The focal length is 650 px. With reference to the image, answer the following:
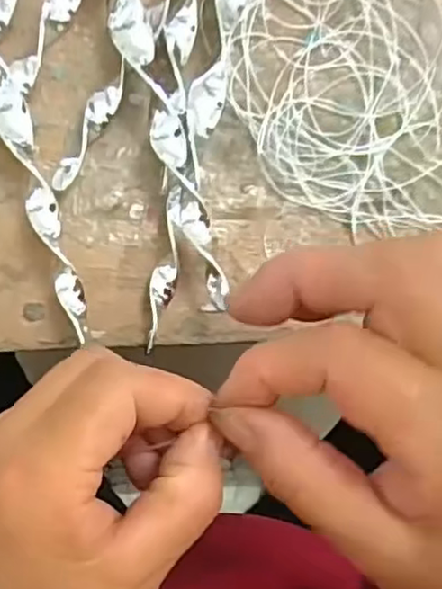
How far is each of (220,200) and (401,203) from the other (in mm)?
81

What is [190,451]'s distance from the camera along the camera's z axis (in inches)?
7.48

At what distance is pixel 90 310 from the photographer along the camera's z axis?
28.0cm

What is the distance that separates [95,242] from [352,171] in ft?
0.38

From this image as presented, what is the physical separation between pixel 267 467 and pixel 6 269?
152mm

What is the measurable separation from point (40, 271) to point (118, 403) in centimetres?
12.2

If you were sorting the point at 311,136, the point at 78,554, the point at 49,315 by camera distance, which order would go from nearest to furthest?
the point at 78,554
the point at 49,315
the point at 311,136

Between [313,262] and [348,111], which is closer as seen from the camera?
[313,262]

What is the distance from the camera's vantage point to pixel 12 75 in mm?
272

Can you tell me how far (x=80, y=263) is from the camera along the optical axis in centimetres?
28.2

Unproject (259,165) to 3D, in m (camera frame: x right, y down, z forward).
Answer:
(0.015, -0.054, 0.304)

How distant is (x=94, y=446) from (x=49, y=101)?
17.4 cm

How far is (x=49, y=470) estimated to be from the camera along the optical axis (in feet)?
0.53

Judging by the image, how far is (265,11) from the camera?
313 millimetres

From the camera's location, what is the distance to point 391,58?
0.32m

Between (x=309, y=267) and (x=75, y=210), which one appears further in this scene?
(x=75, y=210)

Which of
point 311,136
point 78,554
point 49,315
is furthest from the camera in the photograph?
point 311,136

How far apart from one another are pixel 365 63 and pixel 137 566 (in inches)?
9.57

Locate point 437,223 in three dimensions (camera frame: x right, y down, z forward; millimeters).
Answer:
(96, -29, 320)

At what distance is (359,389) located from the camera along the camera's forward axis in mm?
168

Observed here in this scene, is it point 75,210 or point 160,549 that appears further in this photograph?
point 75,210

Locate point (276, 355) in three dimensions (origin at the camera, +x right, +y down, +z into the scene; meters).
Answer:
(0.014, 0.017, 0.176)

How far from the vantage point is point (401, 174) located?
0.32 meters
